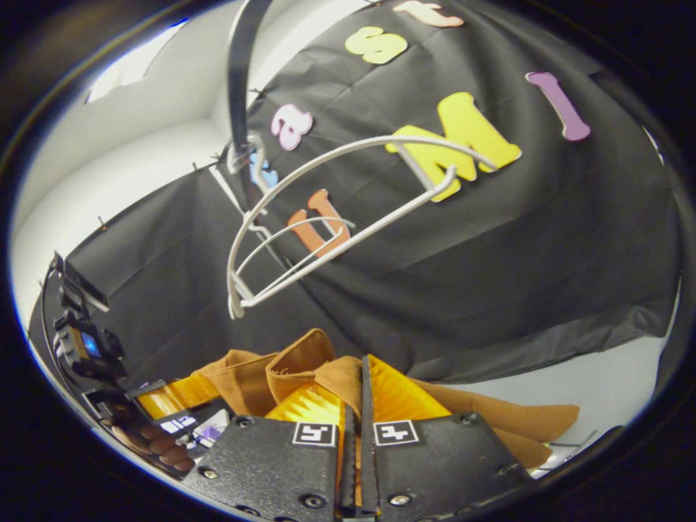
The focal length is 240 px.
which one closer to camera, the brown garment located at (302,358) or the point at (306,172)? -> the brown garment located at (302,358)
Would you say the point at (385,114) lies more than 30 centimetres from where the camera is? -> yes
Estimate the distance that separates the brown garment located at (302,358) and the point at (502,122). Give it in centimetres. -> about 77.5 centimetres
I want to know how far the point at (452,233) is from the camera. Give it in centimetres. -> about 71.6 centimetres
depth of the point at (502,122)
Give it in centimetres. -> about 44.3 centimetres
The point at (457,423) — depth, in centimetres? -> about 5.5 centimetres
